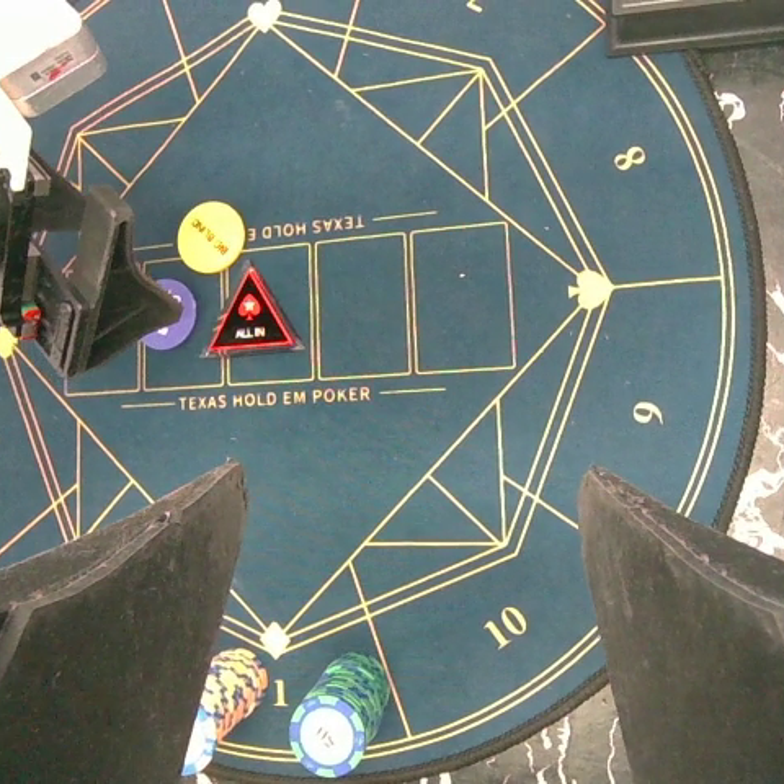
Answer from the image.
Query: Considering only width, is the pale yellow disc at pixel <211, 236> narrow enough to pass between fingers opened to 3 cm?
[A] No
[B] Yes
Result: A
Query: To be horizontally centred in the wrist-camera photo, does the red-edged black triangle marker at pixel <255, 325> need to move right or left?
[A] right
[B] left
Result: A
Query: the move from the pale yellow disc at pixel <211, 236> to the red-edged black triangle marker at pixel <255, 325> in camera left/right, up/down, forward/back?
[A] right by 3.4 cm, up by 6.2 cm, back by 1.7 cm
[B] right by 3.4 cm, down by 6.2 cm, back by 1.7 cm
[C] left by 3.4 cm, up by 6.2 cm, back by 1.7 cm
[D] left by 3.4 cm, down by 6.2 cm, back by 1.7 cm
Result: B
